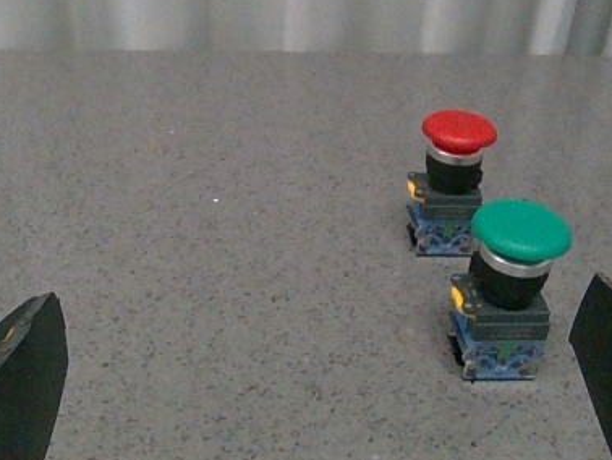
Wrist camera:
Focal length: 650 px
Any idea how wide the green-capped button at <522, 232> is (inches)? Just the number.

1.5

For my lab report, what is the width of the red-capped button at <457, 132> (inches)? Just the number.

1.5

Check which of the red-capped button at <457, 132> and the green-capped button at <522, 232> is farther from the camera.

red-capped button

